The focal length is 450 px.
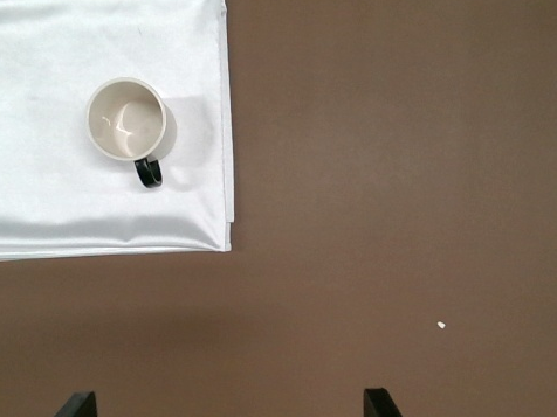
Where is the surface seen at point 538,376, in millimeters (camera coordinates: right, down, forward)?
(351, 228, 608)

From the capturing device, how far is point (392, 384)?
23.81 inches

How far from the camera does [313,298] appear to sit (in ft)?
1.982

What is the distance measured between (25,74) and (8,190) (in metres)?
0.158

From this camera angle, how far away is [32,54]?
0.599 meters

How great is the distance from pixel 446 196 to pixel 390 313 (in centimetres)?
17.2

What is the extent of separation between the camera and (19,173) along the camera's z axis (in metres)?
0.595

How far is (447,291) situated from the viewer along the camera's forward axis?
23.90 inches

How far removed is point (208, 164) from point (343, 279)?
0.236m

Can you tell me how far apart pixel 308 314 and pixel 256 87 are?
1.019 feet

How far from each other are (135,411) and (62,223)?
0.275m

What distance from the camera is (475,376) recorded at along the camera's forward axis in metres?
0.607

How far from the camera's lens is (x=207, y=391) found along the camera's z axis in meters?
0.600

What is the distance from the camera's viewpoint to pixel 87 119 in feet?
1.746

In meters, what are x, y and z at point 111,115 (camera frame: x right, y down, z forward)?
(-0.217, -0.122, 0.587)

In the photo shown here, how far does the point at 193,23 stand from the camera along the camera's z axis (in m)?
0.598

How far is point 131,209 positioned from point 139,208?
11 mm

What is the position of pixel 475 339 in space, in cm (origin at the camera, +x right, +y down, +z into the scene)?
(26.5, 17.6, 60.7)
